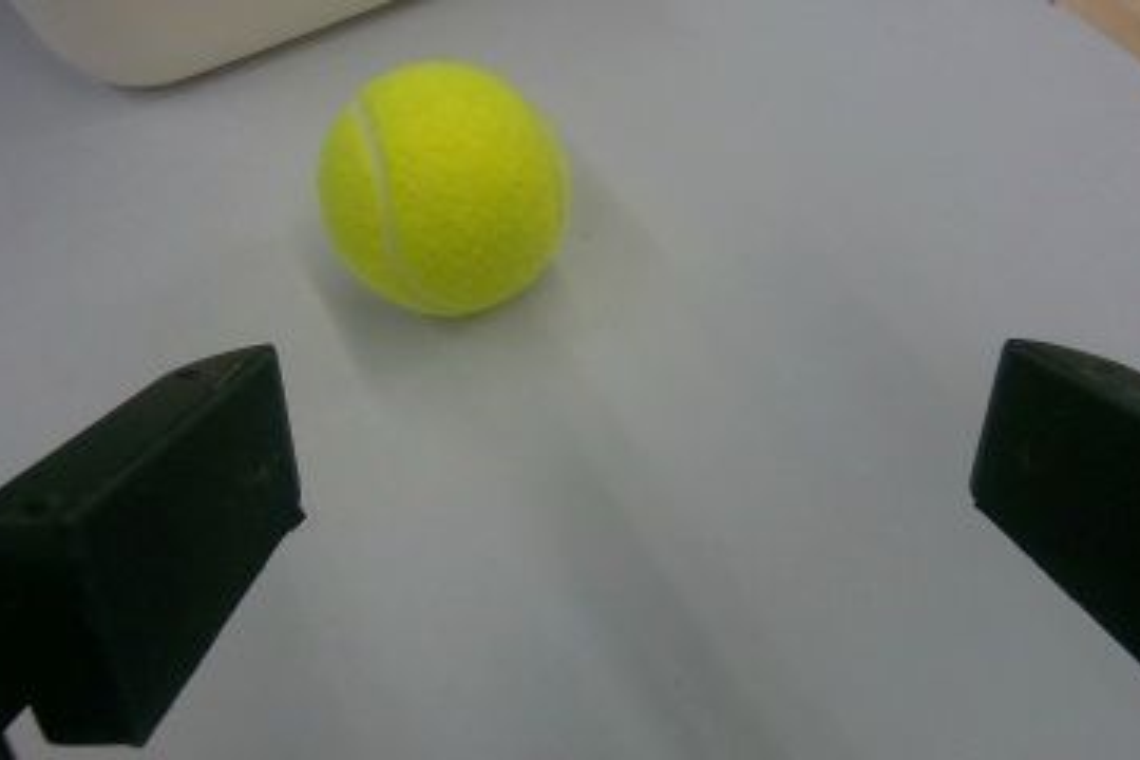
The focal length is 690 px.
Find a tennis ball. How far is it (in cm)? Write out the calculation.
Location: (444, 163)
Endpoints: (355, 101), (534, 281)
Apparent span = sqrt((534 - 355)^2 + (281 - 101)^2) = 254 px
Actual span: about 6.3 cm
Depth = focal length * actual span / apparent span = 690 * 6.3 / 254 = 17.1 cm
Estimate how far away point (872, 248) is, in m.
0.233
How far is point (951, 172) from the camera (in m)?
0.252
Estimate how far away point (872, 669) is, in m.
0.171
